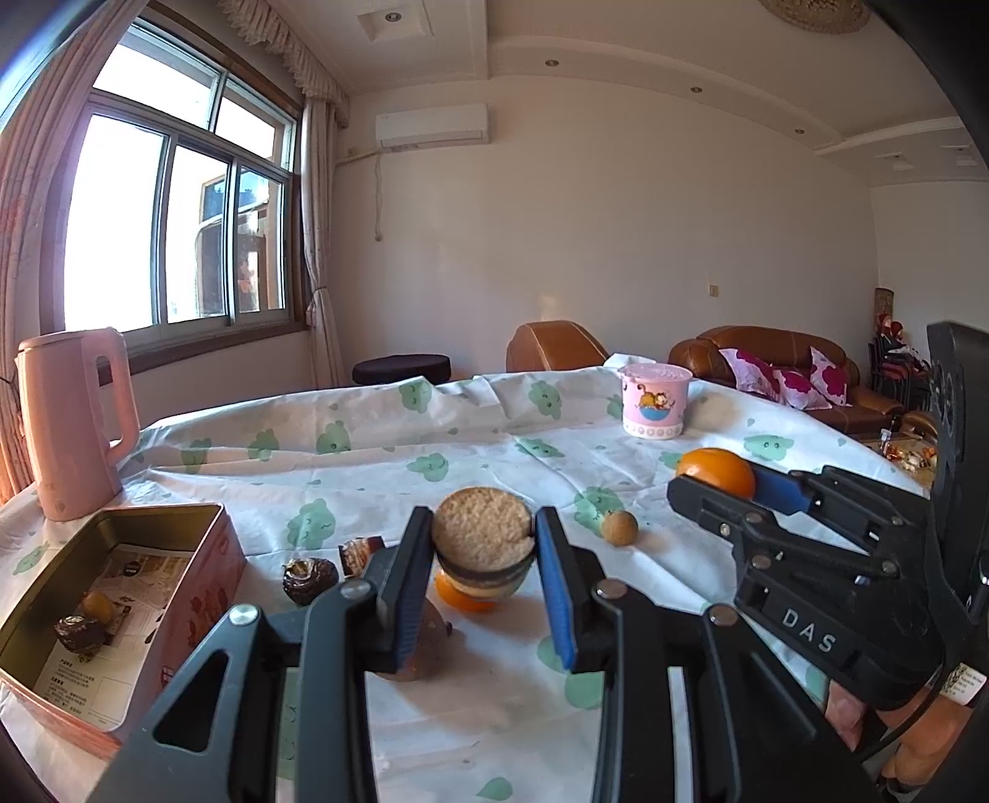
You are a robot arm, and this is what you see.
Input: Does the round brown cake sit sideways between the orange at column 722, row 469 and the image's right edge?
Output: No.
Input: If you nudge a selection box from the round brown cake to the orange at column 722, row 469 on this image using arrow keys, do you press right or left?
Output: Right.
